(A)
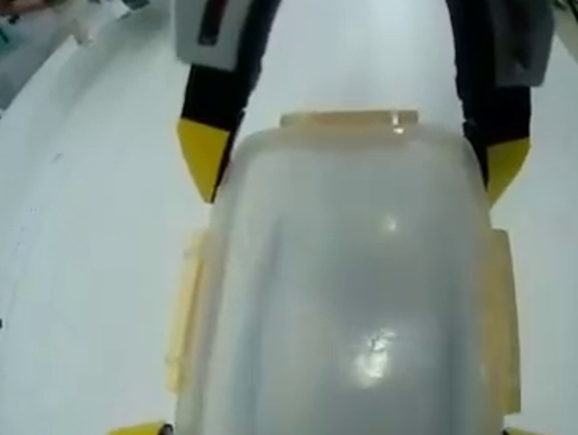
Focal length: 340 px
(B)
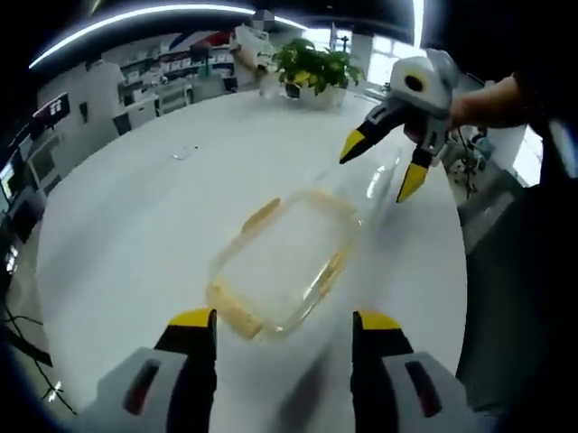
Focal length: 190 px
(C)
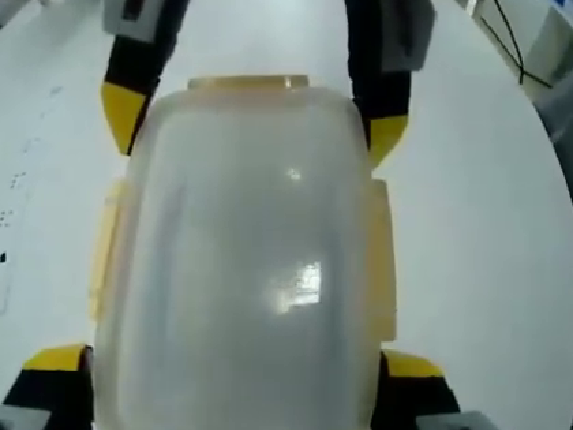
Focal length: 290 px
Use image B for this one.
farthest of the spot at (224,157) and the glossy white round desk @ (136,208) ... spot at (224,157)
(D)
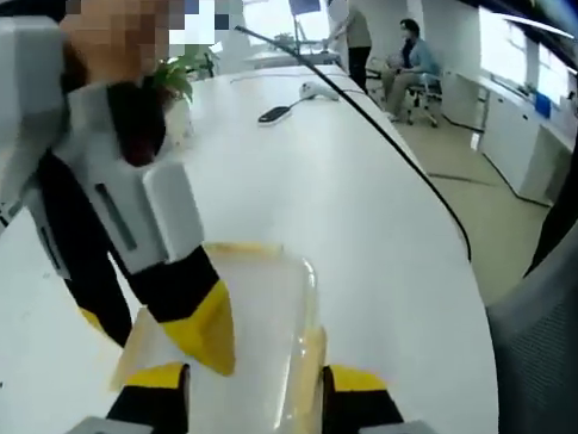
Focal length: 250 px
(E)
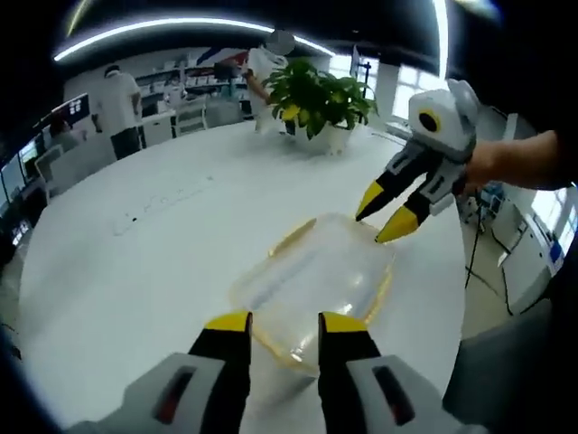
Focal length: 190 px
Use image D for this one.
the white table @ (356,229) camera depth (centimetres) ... 28.5
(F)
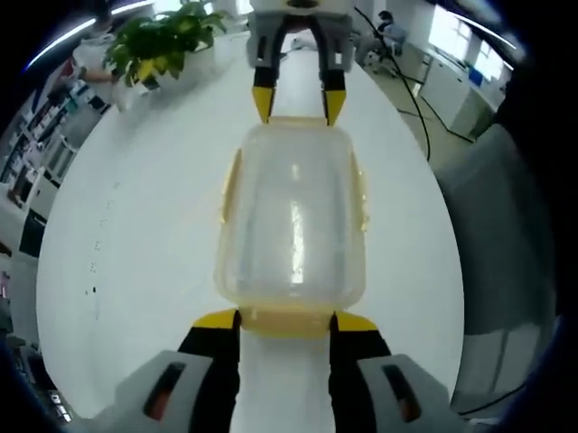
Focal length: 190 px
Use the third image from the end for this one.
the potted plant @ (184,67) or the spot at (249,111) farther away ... spot at (249,111)
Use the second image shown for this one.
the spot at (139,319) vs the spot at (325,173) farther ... spot at (325,173)
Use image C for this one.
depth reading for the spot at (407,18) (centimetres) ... 8.3
